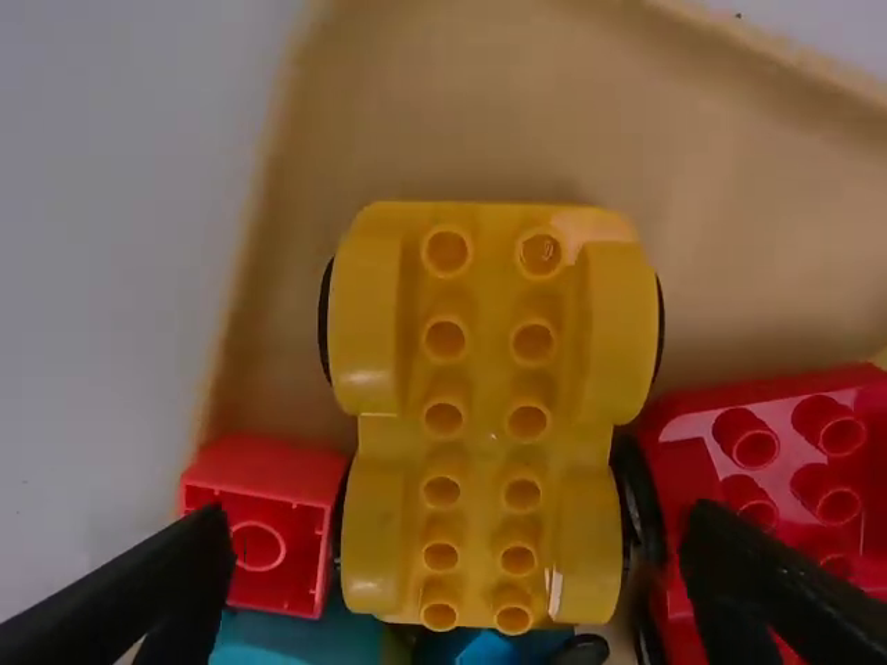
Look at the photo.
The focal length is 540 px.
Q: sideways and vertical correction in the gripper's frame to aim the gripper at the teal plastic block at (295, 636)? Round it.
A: 4 cm left, 4 cm down.
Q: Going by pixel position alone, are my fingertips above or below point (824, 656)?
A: Above.
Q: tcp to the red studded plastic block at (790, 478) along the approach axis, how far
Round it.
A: 2 cm.
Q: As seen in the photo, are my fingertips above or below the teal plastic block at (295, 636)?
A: Above.
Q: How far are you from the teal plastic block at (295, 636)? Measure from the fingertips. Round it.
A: 5 cm.
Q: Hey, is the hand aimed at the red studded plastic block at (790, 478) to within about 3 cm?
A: No.
